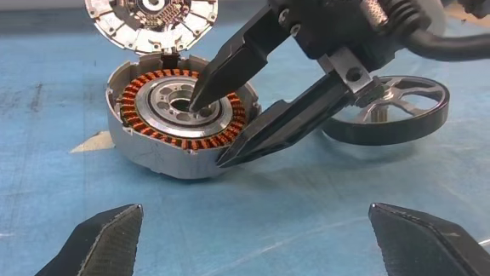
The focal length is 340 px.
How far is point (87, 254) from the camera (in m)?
0.070
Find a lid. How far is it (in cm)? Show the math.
Position in the image: (146, 14)
Endpoints: (90, 15), (216, 15)
Span in the image = 216 - 90 = 126 px
True span: about 8.7 cm
Distance = focal length * true span / span in the image = 340 * 8.7 / 126 = 23.5 cm
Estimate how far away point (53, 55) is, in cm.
36.4
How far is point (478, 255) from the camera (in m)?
0.067
